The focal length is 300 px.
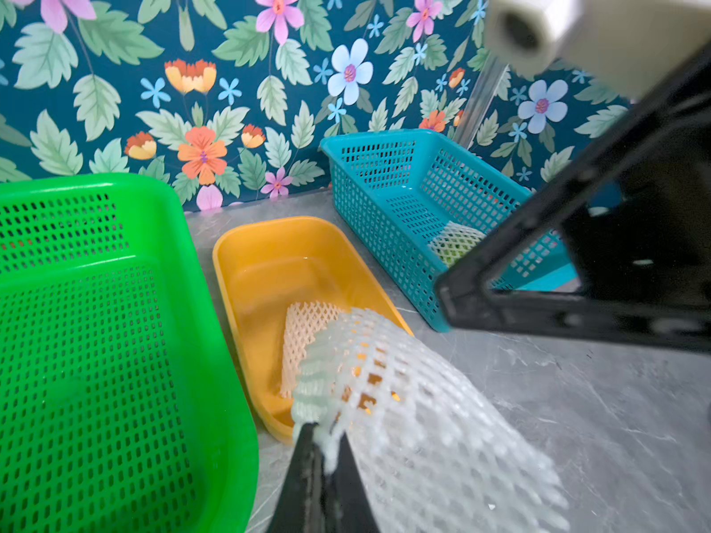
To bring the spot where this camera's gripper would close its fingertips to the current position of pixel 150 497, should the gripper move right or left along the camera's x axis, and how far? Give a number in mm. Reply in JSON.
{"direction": "left", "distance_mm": 150}

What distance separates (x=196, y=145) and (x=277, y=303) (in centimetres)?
25.5

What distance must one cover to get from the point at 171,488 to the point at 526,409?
1.197 ft

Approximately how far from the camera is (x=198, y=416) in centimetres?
25.8

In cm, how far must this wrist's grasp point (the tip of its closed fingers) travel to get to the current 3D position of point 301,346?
21.2

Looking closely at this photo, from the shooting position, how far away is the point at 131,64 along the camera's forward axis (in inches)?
12.74

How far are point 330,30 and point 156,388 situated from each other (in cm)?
47.9

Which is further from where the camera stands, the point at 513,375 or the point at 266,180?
the point at 266,180

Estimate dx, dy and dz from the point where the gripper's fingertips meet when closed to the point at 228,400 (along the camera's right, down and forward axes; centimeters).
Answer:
(-7.5, 3.2, 9.4)

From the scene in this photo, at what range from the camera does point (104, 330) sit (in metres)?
0.288

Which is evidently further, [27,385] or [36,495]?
[27,385]

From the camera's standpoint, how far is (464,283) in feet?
0.284

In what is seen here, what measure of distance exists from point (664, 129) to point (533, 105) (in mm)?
698

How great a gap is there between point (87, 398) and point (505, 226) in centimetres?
34.6

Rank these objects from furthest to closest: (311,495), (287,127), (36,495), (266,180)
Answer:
(266,180), (287,127), (36,495), (311,495)

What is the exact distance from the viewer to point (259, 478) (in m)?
0.246

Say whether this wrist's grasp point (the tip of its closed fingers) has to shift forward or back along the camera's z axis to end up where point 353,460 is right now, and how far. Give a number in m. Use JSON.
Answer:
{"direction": "back", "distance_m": 0.024}

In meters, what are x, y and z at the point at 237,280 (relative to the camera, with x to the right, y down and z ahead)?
(-0.153, 0.018, 0.370)

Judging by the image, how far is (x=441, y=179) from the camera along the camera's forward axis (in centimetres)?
58.2

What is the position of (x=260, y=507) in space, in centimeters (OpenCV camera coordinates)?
(-7.8, 18.2, 23.2)

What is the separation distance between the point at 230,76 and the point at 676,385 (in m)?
0.717

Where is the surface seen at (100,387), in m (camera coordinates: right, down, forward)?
(-0.236, 0.105, 0.253)

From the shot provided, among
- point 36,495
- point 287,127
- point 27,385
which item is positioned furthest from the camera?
point 287,127

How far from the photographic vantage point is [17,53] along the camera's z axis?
26.8cm

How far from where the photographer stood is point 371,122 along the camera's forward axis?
568 mm

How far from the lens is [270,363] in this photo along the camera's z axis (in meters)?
0.310

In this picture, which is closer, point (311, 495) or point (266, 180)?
point (311, 495)
